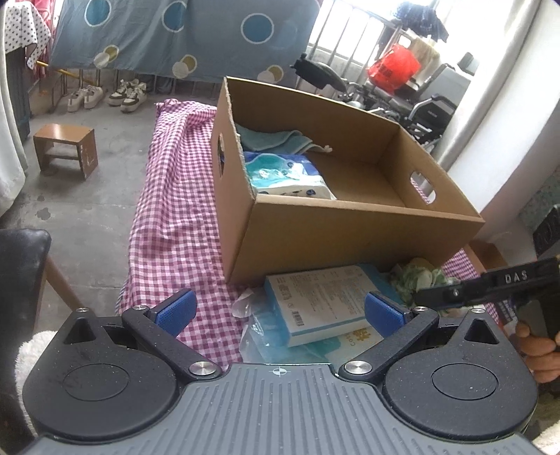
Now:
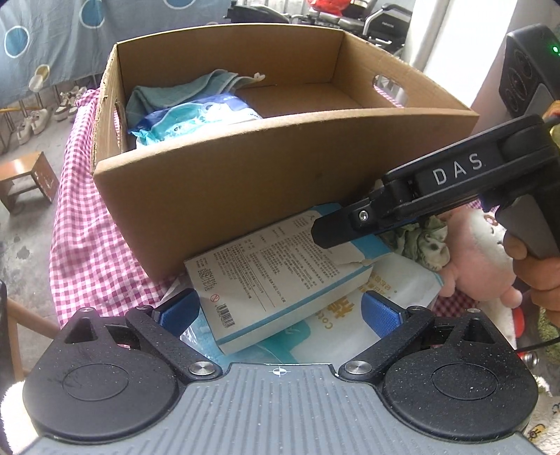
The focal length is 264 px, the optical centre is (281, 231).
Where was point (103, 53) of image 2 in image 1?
[171, 59]
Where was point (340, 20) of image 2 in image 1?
[391, 99]
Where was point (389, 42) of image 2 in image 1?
[429, 130]
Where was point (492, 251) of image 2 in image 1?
hidden
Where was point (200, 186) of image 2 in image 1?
[306, 231]
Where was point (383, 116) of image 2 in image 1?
[419, 215]
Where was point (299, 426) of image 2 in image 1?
on the gripper
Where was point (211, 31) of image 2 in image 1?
[301, 98]
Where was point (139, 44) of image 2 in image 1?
[244, 86]
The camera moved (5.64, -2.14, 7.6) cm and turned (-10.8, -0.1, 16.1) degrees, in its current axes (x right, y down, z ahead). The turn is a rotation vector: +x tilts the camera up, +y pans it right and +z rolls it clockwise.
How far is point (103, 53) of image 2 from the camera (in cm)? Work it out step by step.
In image 1: (171, 59)
Lens distortion: too large to triangulate
Estimated depth ≈ 101.5 cm
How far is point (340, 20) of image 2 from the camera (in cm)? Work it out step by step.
In image 1: (391, 99)
Lens distortion: too large to triangulate
Estimated depth ≈ 93.7 cm
